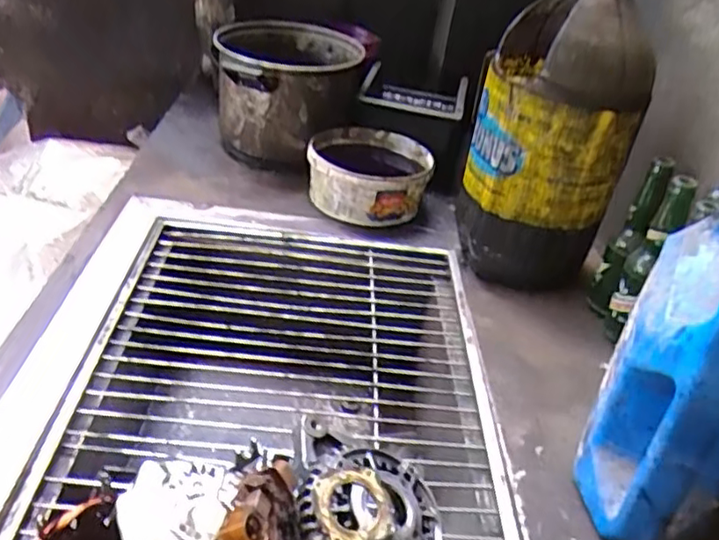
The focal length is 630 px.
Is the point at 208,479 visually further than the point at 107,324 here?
No

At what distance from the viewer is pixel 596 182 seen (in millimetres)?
740

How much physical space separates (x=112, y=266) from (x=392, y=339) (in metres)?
0.421

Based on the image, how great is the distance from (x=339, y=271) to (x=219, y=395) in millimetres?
264

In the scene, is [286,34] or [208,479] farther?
[286,34]

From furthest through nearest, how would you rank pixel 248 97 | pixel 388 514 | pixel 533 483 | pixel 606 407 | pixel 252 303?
1. pixel 248 97
2. pixel 252 303
3. pixel 533 483
4. pixel 606 407
5. pixel 388 514

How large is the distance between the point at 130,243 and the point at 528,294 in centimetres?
55.8

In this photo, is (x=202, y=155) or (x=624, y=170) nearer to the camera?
(x=624, y=170)

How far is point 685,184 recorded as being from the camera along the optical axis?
26.40 inches

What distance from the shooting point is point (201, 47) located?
132.2cm

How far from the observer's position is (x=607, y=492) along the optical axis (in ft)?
1.781

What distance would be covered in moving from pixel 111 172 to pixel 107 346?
0.719 metres

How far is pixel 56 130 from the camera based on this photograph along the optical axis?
1397 millimetres

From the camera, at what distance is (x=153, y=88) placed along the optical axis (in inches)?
55.23

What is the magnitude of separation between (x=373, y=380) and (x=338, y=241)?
0.883 feet

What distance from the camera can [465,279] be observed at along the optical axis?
2.839 feet

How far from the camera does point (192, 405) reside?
64.4 cm

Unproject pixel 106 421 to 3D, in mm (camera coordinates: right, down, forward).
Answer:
(-244, 146, 606)

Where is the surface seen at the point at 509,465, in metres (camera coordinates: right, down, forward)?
(0.147, 0.192, 0.617)

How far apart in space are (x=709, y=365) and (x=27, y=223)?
1101mm

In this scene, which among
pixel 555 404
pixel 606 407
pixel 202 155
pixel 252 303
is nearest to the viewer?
pixel 606 407

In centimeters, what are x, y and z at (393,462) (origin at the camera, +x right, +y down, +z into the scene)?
(2.8, 15.8, 51.5)

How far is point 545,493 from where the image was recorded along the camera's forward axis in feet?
1.961
